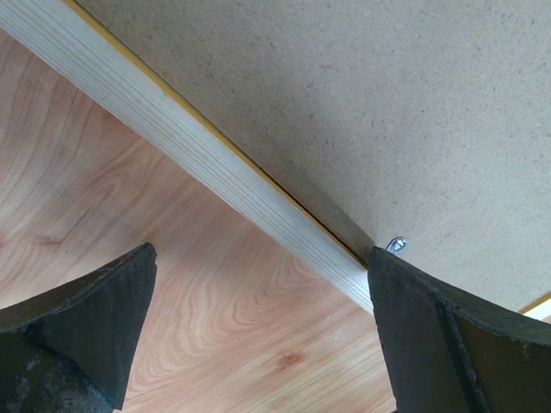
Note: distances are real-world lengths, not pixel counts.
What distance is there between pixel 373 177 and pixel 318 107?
0.039m

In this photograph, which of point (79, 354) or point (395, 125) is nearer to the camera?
point (79, 354)

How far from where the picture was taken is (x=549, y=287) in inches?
8.42

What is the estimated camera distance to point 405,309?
0.111m

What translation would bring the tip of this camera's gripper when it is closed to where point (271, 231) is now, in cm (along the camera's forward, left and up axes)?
(0.1, -0.4, 0.9)

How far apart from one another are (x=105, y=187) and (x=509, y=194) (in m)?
0.169

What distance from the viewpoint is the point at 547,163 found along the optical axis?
0.160 meters

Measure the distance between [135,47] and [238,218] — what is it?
0.237ft

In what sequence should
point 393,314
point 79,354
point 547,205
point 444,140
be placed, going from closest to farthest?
point 79,354 → point 393,314 → point 444,140 → point 547,205

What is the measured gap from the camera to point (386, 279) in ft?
0.419

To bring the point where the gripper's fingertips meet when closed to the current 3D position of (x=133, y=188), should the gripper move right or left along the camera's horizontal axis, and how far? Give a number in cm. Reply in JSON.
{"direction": "left", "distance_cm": 4.6}

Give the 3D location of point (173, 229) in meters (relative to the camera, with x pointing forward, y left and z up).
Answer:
(0.148, 0.041, -0.009)

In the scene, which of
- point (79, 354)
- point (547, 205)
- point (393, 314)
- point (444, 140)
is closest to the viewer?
point (79, 354)

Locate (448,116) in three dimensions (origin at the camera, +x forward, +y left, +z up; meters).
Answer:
(0.139, -0.063, 0.033)

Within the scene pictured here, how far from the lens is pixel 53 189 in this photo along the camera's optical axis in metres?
0.129

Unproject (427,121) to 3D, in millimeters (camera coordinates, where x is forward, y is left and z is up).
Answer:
(139, -56, 31)

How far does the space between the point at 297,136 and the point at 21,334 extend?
0.099m

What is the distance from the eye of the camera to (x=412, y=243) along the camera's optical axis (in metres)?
0.173

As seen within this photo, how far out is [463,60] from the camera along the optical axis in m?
0.127

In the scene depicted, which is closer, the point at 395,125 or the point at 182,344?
the point at 395,125

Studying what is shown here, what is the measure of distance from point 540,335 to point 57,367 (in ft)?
0.314

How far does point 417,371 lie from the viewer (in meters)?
0.103

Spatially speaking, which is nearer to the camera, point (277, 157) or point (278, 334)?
point (277, 157)

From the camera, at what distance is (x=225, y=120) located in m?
0.125

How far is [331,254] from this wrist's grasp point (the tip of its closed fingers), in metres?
0.033

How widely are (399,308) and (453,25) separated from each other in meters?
0.091

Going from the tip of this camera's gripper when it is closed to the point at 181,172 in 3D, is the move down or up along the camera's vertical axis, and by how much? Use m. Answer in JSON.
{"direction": "up", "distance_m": 0.031}
